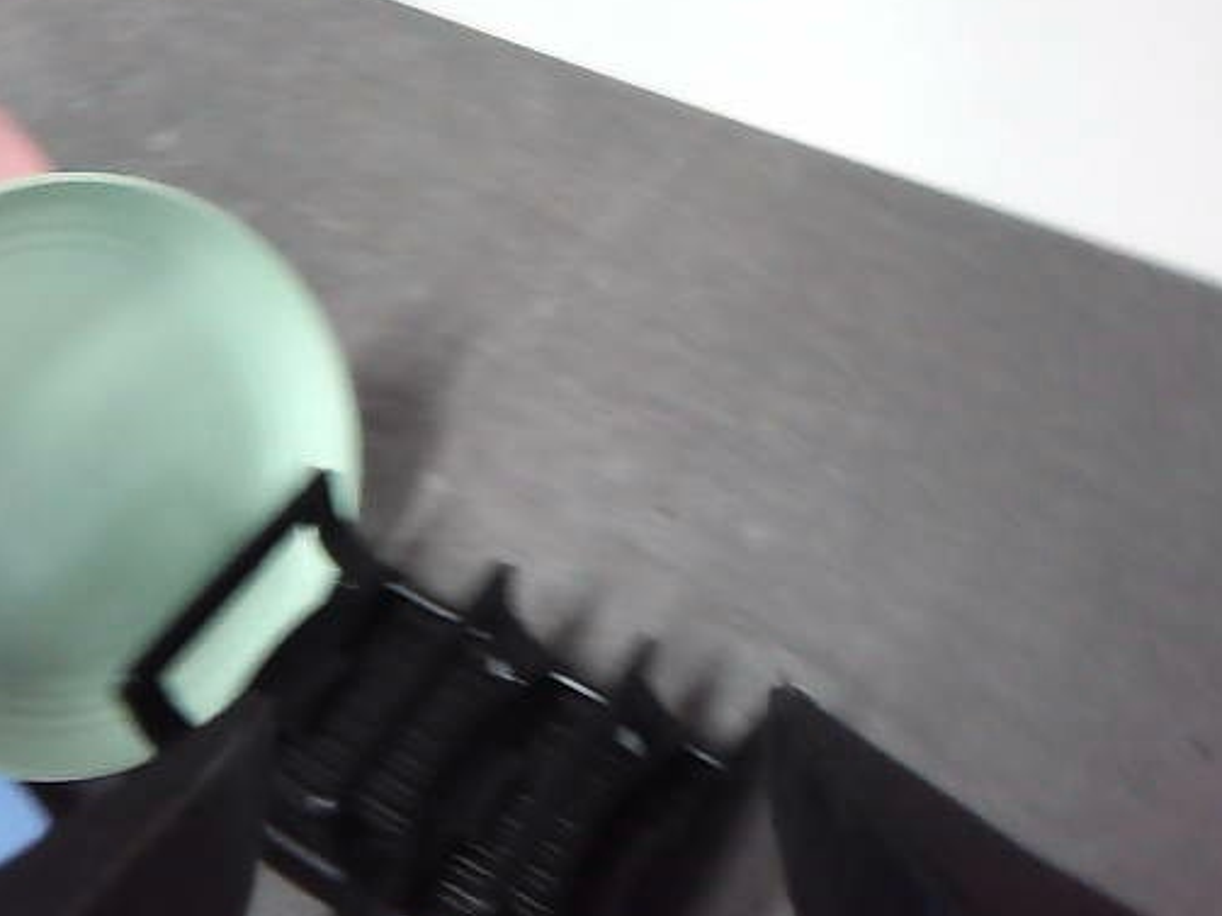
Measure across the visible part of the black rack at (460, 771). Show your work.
Real size: about 18.3 cm
Edges: (202, 588), (687, 911)
Size in pixels = sqrt((687 - 202)^2 + (911 - 588)^2) = 583 px
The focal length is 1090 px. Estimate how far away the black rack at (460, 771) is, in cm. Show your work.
Distance = focal length * real size / size in pixels = 1090 * 18.3 / 583 = 34.2 cm
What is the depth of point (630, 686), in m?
0.354
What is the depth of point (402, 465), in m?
0.491
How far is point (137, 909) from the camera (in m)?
0.088
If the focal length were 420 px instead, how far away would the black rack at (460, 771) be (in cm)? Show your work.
Distance = focal length * real size / size in pixels = 420 * 18.3 / 583 = 13.2 cm
